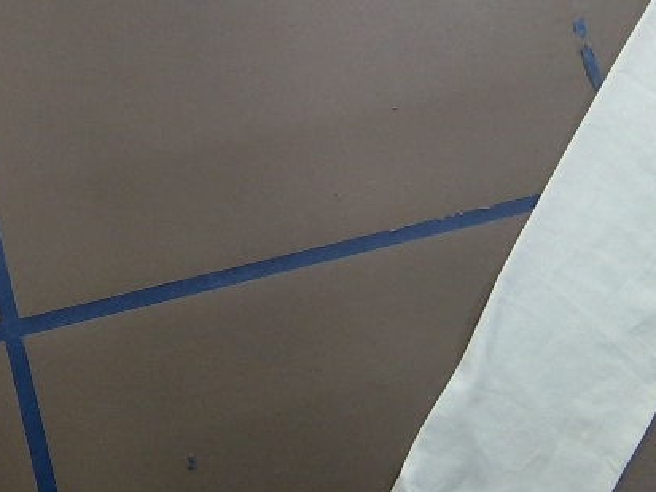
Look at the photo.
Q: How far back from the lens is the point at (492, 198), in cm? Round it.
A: 49 cm
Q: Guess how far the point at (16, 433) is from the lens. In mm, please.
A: 391 mm
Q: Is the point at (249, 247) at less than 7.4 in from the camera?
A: no
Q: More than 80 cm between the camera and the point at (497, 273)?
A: no
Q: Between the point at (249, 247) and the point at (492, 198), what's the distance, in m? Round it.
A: 0.16 m
